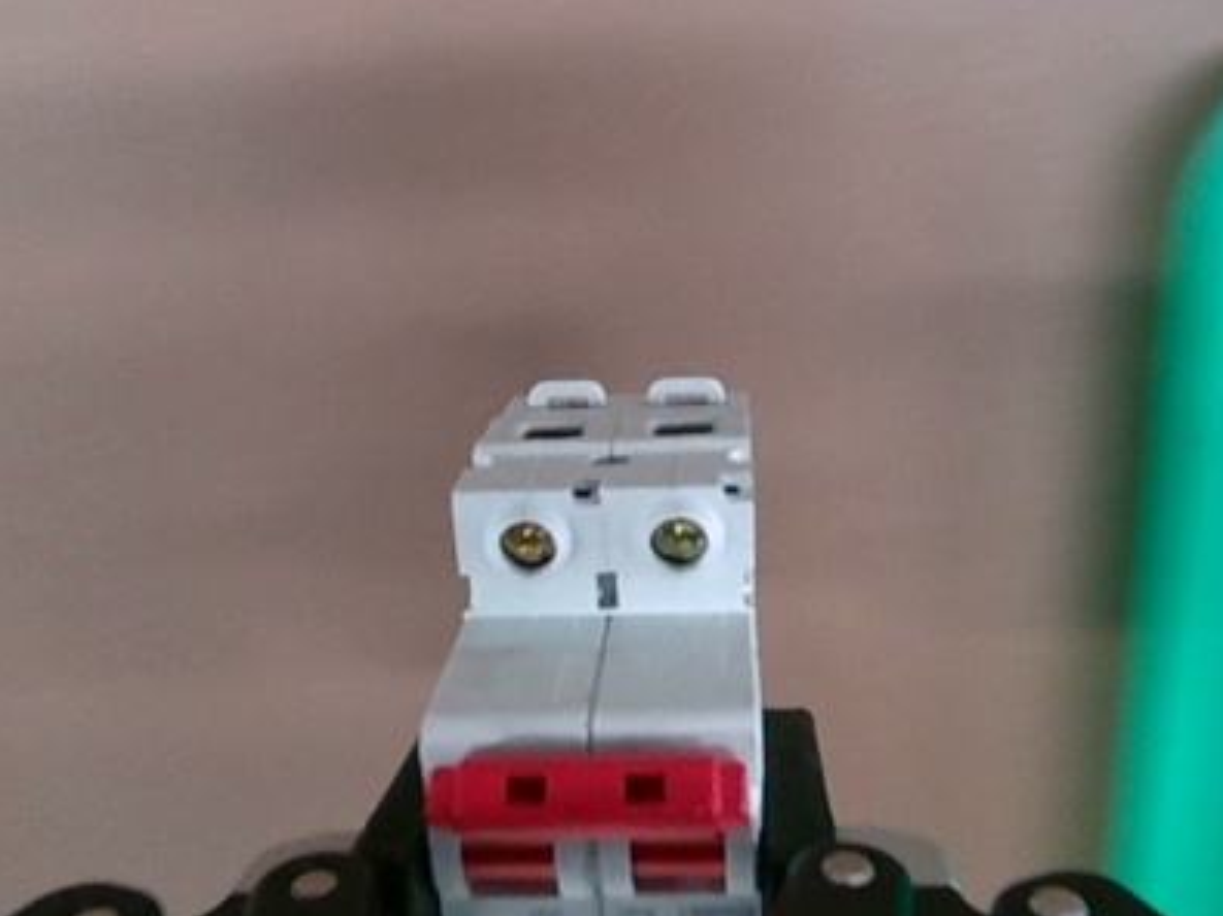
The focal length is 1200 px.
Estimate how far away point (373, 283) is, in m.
0.26
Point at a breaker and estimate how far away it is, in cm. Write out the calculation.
Position in the image: (599, 762)
Opposite edges: (422, 722), (759, 717)
Span in pixels = sqrt((759 - 422)^2 + (722 - 717)^2) = 337 px
Real span: about 3.6 cm
Depth = focal length * real span / span in pixels = 1200 * 3.6 / 337 = 12.8 cm
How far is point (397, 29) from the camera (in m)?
0.25
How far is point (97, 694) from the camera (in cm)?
29.8
